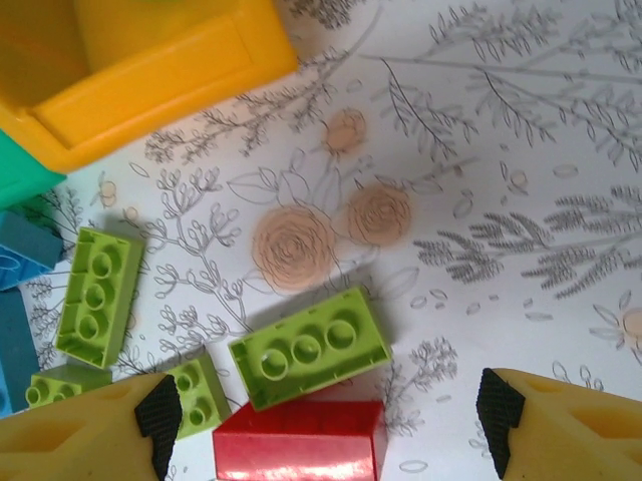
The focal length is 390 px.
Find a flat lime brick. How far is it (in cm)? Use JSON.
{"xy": [309, 361], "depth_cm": 16.3}
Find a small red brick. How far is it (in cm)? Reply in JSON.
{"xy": [301, 441], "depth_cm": 14.2}
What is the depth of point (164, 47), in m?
0.144
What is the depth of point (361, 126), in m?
0.170
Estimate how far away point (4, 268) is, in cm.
19.8
